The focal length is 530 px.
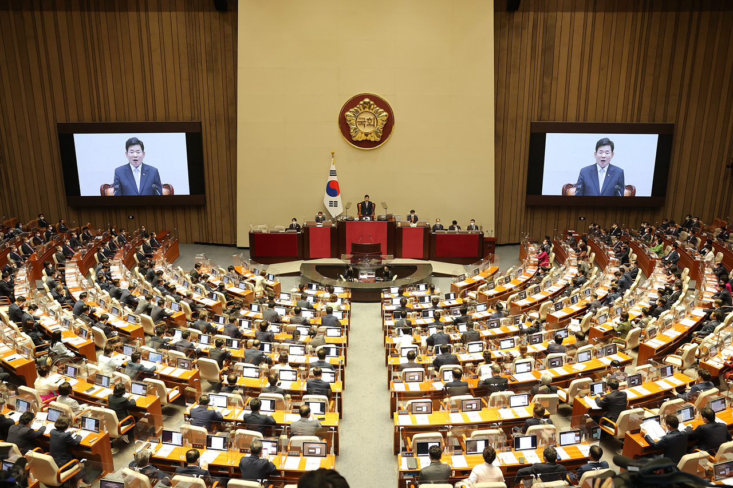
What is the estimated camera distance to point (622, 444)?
8828mm

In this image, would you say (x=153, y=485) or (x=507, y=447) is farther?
(x=507, y=447)

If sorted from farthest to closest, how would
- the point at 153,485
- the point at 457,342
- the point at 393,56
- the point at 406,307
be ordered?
the point at 393,56, the point at 406,307, the point at 457,342, the point at 153,485

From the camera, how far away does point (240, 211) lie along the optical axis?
23.7 m

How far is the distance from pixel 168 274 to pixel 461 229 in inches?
454

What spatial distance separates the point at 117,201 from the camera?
78.0 feet

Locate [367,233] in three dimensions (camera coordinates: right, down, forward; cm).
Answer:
(6, -44, 2128)

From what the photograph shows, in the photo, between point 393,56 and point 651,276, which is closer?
point 651,276

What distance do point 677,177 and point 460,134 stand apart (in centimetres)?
1012

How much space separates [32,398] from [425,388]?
6439 millimetres

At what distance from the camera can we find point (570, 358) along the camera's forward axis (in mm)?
10523

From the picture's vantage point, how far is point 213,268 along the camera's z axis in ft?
59.1

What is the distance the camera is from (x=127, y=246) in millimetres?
20328

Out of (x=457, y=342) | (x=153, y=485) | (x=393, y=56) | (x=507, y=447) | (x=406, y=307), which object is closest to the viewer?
(x=153, y=485)

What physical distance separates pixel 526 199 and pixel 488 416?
56.6 feet

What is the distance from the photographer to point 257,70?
22359 mm

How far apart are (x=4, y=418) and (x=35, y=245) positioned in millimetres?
14419

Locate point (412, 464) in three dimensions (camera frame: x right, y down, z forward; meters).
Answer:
(0.65, 3.09, 7.38)

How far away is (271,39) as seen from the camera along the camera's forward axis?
22.1m

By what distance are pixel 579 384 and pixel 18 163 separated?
25016 millimetres

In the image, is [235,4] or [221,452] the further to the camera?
[235,4]

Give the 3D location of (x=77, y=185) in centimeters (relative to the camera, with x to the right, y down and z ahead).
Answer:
(-1299, -263, 2367)

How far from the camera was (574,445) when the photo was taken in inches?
301
